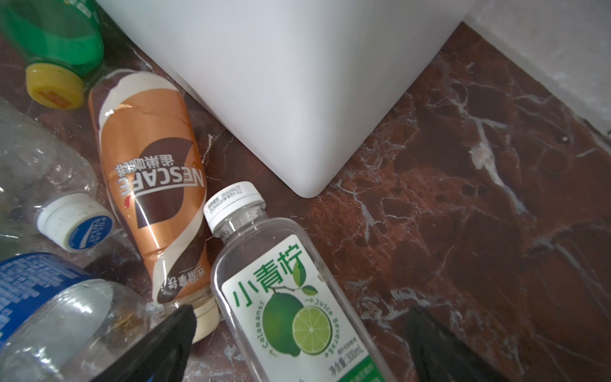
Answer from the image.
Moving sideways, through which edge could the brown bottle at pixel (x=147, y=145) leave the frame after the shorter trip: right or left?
Left
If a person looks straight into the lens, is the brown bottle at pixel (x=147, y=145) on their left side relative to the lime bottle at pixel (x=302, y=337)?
No
